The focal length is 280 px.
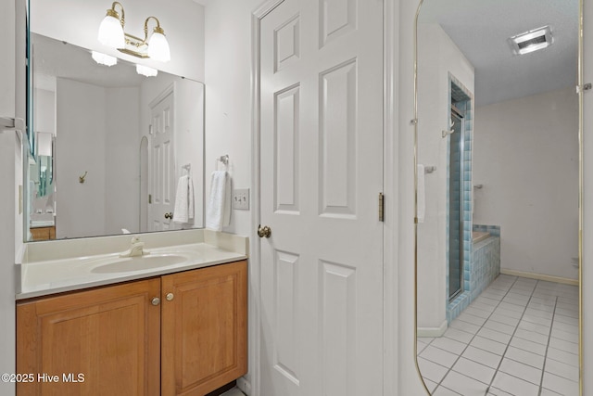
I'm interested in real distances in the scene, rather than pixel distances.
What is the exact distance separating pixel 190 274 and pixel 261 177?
613 millimetres

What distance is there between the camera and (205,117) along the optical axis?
206 centimetres

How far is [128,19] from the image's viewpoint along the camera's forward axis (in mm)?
1762

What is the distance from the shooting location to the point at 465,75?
0.88 metres

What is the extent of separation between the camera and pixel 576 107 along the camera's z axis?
671 millimetres

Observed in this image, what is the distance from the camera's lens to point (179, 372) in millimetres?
1367

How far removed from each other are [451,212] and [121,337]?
4.51 feet

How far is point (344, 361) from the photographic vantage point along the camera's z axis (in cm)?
113

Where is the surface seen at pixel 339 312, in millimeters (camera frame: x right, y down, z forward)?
(173, 458, 1145)

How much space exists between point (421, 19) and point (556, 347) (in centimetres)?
99

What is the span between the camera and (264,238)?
5.08 ft

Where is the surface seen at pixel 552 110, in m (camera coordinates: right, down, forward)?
(0.63, -0.22, 0.71)

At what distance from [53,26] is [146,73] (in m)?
0.47

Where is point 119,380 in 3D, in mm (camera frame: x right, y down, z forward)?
(-744, 766, 1194)

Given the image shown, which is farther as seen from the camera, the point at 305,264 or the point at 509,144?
the point at 305,264

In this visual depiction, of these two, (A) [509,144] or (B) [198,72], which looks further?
(B) [198,72]

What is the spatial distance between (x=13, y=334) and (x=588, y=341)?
1634mm

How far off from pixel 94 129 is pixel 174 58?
28.2 inches

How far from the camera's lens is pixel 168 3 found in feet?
6.31

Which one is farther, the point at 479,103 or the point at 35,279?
the point at 35,279

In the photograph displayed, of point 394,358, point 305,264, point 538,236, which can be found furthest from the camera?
point 305,264

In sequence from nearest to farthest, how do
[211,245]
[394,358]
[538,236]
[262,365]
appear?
[538,236]
[394,358]
[262,365]
[211,245]

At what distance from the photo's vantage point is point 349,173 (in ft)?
3.64
